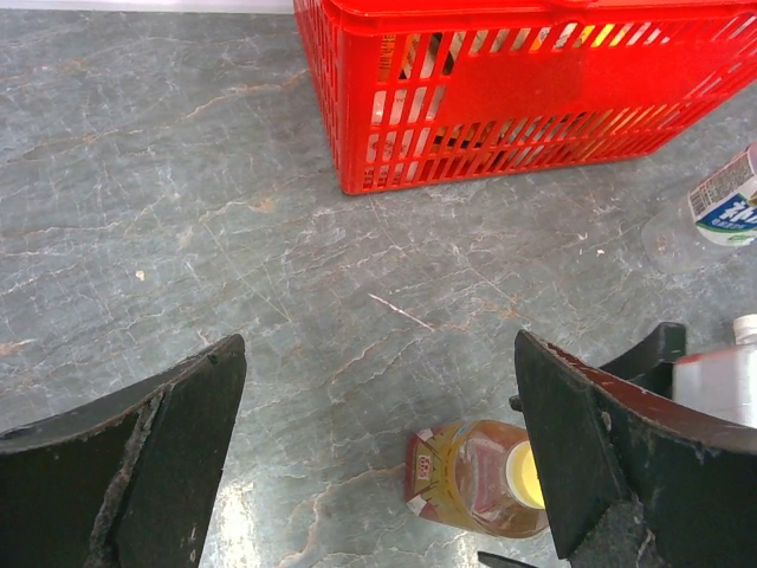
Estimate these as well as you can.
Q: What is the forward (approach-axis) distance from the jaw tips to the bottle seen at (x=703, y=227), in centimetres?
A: 23.4 cm
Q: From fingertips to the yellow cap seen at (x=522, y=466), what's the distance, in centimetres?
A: 11.0 cm
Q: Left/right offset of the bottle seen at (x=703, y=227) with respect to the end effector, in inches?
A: 11.7 in right
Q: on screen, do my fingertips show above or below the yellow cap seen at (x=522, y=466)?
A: above
